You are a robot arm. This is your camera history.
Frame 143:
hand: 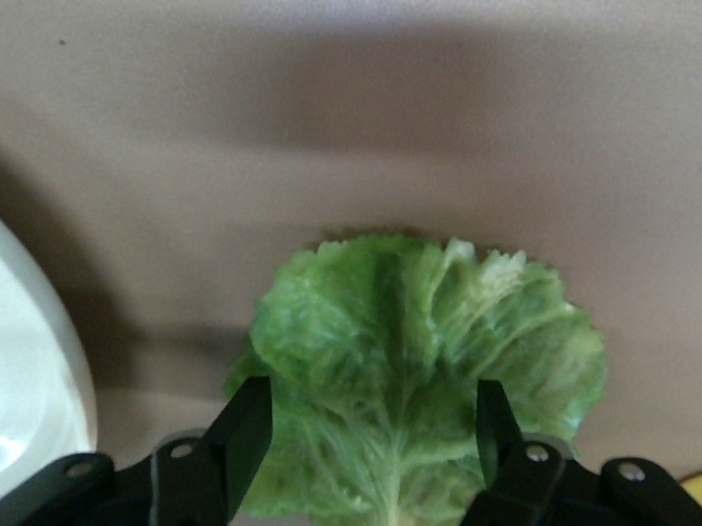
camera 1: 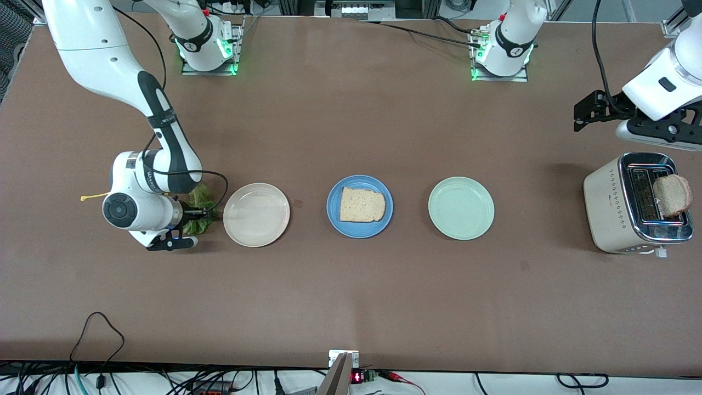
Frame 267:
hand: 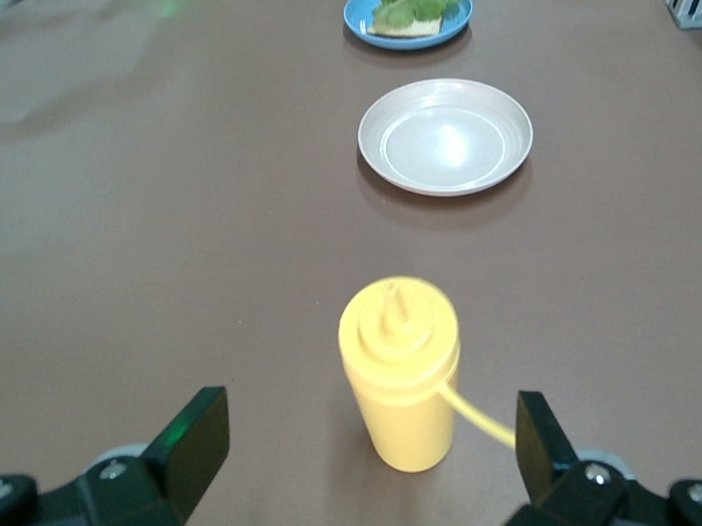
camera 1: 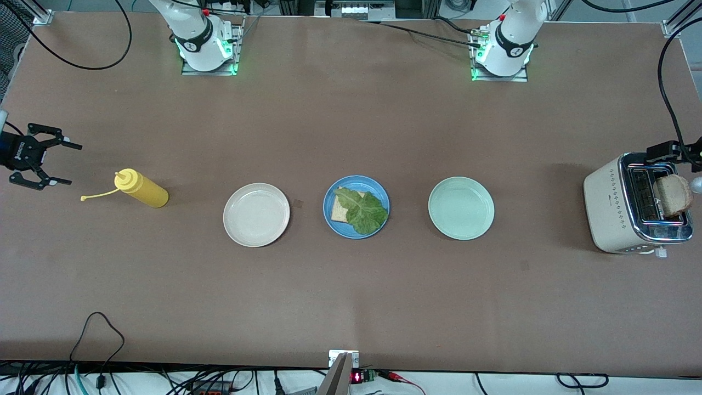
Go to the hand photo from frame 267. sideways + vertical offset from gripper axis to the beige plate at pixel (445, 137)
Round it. 6cm right and 11cm up
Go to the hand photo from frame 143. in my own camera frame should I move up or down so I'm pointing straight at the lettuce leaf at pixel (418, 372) up
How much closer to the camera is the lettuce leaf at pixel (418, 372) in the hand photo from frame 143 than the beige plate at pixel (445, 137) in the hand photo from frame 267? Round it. 43cm
